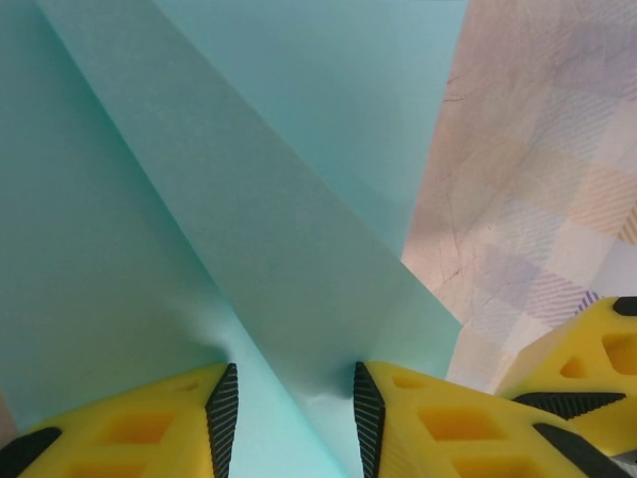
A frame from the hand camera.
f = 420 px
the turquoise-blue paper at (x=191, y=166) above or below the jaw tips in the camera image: above
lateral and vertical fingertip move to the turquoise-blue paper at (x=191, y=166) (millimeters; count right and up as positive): -15, +54
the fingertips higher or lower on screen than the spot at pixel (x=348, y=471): higher
